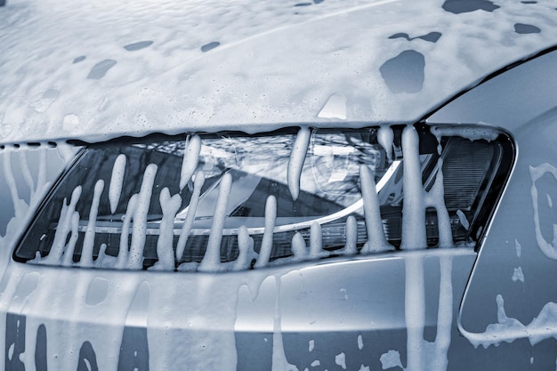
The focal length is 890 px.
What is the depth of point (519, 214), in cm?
109.8
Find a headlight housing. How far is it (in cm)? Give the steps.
Position in the image: (270, 196)
Edges: (36, 217), (509, 171)
Size in pixels = sqrt((509 - 36)**2 + (217 - 171)**2) = 475 px
Actual size ~ 60.0 cm
Depth = focal length * actual size / size in pixels = 890 * 60.0 / 475 = 112.4 cm
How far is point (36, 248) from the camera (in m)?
1.20
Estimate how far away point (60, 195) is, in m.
1.19
